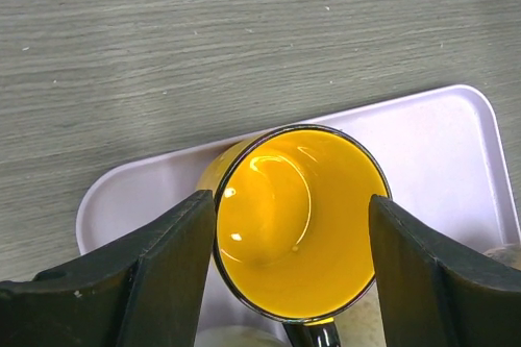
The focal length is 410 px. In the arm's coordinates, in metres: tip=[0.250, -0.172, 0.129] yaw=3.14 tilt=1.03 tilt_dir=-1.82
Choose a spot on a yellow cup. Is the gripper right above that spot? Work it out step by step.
Yellow cup: at (294, 187)
Going straight down, the gripper lands at: (225, 199)
Error right in the image ≈ 0.042 m
Error up in the image ≈ 0.008 m
Image right, in the arm's axes = (cos(yaw), sin(yaw)) = (cos(3.14), sin(3.14)) = (-1.000, 0.002)
Image up, in the arm's axes = (-sin(yaw), cos(yaw)) = (-0.002, -1.000)
Move = error right × image right + error up × image up = 0.042 × (-1.000, 0.002) + 0.008 × (-0.002, -1.000) = (-0.042, -0.008) m
Goal = tip + move = (0.250, -0.172) + (-0.042, -0.008) = (0.208, -0.180) m
Length of the move = √((-0.042)² + (-0.008)²) = 0.043 m
Lined up (within 0.02 m)? 0.043 ≥ 0.02, so no
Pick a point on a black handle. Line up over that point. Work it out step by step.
Black handle: at (315, 343)
Going straight down, the gripper lands at: (225, 199)
Error right in the image ≈ 0.033 m
Error up in the image ≈ -0.069 m
Image right, in the arm's axes = (cos(yaw), sin(yaw)) = (cos(3.14), sin(3.14)) = (-1.000, 0.002)
Image up, in the arm's axes = (-sin(yaw), cos(yaw)) = (-0.002, -1.000)
Move = error right × image right + error up × image up = 0.033 × (-1.000, 0.002) + (-0.069) × (-0.002, -1.000) = (-0.033, 0.069) m
Goal = tip + move = (0.250, -0.172) + (-0.033, 0.069) = (0.217, -0.103) m
Length of the move = √((-0.033)² + 0.069²) = 0.076 m
Lined up already (within 0.02 m)? 0.076 ≥ 0.02, so no
